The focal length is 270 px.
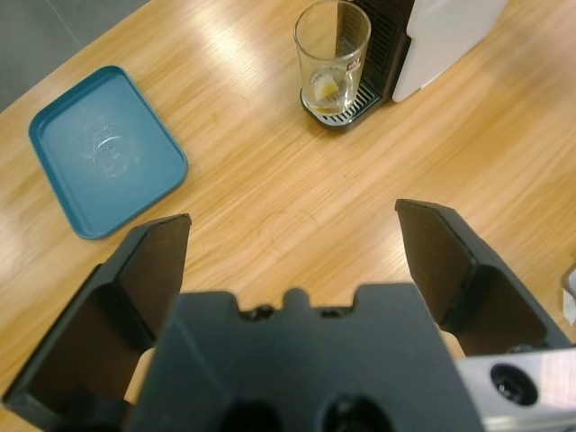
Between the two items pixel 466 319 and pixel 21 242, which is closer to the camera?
pixel 466 319

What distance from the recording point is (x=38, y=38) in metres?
1.481

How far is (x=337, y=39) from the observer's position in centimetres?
30.1

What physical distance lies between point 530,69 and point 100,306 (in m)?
0.517

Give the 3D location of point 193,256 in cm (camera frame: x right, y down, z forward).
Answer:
(-12.6, 2.8, 33.3)

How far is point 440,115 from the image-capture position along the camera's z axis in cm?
34.2

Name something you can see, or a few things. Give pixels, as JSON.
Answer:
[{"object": "tumbler", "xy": [333, 57]}]

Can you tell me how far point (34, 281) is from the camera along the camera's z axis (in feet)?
1.127

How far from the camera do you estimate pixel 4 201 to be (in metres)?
0.375

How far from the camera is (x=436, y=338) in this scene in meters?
0.048

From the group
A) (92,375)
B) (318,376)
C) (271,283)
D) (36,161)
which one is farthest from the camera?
(36,161)

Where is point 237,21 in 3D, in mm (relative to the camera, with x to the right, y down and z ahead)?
(-88, -329, 411)

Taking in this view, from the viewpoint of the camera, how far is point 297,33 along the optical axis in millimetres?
264

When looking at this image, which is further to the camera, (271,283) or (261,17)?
(261,17)

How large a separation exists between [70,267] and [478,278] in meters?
0.435

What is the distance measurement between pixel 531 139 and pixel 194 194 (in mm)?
429

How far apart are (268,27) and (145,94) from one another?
8.30 inches

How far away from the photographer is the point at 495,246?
0.301 m
